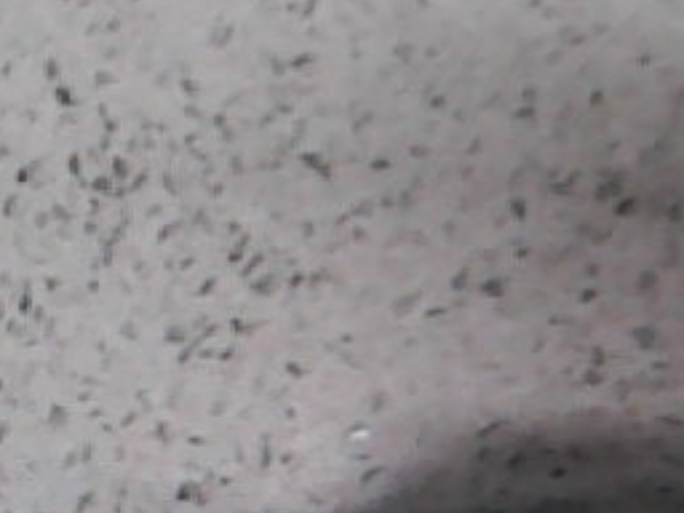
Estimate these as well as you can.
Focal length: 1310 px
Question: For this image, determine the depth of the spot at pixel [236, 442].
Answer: approx. 158 millimeters

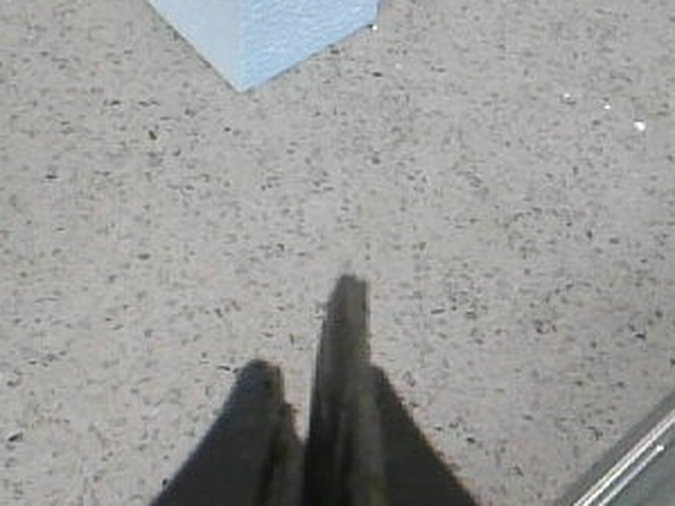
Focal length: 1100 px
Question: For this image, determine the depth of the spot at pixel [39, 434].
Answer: approx. 283 millimeters

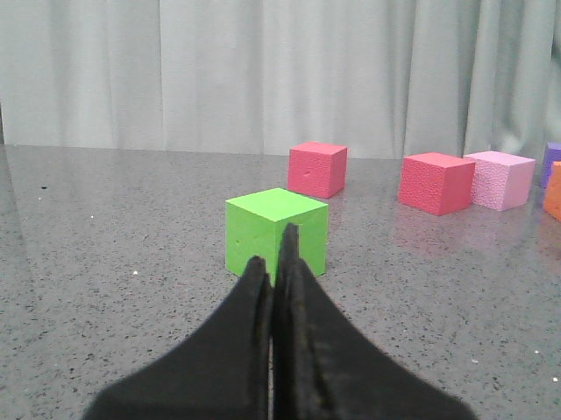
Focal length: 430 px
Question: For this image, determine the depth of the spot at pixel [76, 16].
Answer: approx. 730 millimeters

